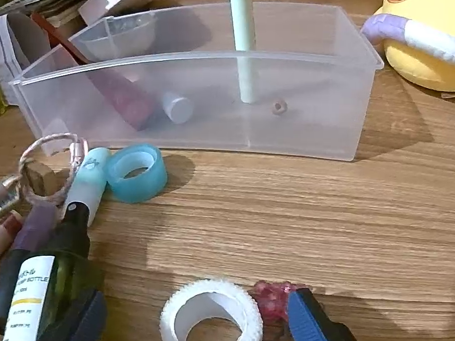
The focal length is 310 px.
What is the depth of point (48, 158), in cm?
25.1
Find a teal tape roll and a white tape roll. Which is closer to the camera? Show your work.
Teal tape roll: pixel (143, 187), depth ≈ 18.8 cm
White tape roll: pixel (196, 302), depth ≈ 12.1 cm
Depths: 12.1 < 18.8
Answer: white tape roll
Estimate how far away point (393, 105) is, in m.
0.226
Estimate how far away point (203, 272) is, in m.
0.153
